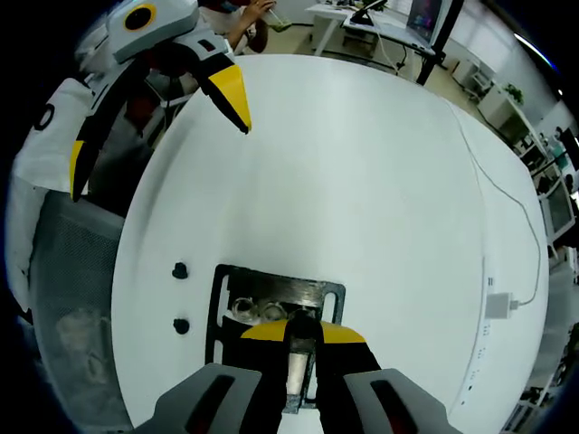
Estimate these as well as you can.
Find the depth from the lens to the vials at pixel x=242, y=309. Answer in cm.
14.0 cm, roughly.
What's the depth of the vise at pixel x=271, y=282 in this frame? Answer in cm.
Somewhere near 14.8 cm.
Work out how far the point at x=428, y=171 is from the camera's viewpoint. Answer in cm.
I'd say 23.9 cm.
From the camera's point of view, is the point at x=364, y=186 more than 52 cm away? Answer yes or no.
No
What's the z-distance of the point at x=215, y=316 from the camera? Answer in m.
0.173 m from the camera.
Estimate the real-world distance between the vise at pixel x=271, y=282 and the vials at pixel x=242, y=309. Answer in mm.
Best guess: 33 mm.
